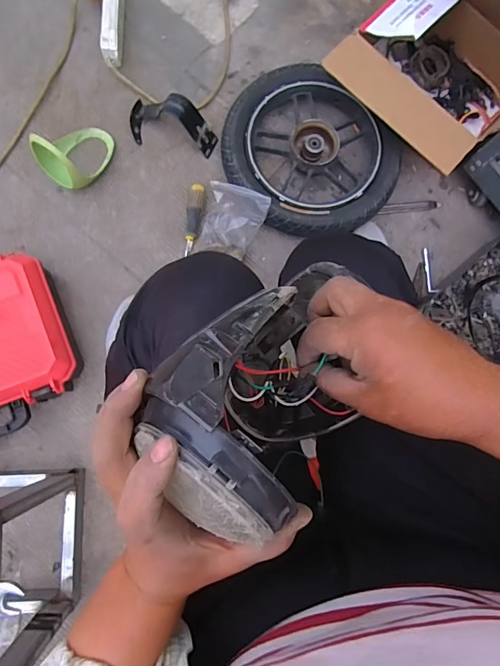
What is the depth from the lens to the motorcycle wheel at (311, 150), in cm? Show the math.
Edge pixels: (240, 93), (373, 217)
True size across the view ≈ 37.2 cm
Size in the image = √((373 - 240)² + (217 - 93)²) = 182 px
Focal length ≈ 420 px
Distance from the camera = focal length × true size / size in the image = 420 × 37.2 / 182 = 85.8 cm
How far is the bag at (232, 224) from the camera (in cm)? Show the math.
Edge pixels: (241, 186), (226, 253)
True size across the view ≈ 13.3 cm
Size in the image = √((241 - 226)² + (253 - 186)²) = 69 px
Distance from the camera = focal length × true size / size in the image = 420 × 13.3 / 69 = 81.0 cm
